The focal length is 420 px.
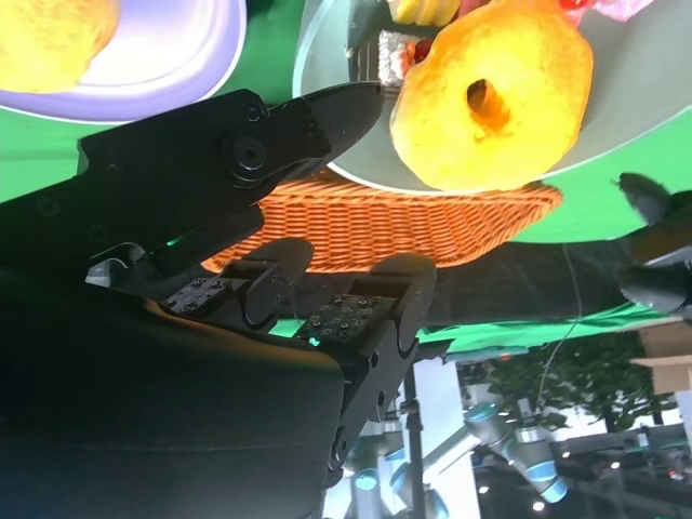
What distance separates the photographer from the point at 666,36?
20.2cm

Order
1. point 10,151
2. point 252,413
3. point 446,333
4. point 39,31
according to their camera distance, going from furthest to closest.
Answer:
1. point 446,333
2. point 10,151
3. point 39,31
4. point 252,413

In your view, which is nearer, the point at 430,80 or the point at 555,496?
the point at 430,80

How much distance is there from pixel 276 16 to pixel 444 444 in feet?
5.119

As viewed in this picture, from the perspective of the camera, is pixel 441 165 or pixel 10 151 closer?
pixel 441 165

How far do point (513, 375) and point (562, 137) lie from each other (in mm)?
3782

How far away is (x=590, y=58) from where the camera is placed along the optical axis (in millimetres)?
205

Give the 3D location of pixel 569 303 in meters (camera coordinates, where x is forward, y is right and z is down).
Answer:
(0.975, 0.510, 0.105)

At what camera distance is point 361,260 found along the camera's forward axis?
429 mm

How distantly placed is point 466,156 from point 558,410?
4.086 metres

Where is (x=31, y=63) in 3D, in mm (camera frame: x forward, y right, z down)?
(183, -140, -86)

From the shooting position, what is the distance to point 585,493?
4813 millimetres

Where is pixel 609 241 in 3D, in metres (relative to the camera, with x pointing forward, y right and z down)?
(1.035, 0.642, -0.042)

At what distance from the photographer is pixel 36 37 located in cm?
17.7

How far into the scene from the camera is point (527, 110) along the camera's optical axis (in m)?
0.209

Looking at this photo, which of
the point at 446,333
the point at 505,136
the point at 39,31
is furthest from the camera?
the point at 446,333

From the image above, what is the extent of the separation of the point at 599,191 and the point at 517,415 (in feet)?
2.672

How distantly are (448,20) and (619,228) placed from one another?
0.589 meters

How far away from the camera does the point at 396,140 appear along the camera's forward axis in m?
0.220

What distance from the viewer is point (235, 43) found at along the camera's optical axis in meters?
0.225

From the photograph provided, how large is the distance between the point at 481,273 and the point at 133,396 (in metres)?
0.977

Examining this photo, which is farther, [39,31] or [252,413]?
[39,31]

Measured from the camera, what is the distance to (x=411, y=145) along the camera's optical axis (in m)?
0.217
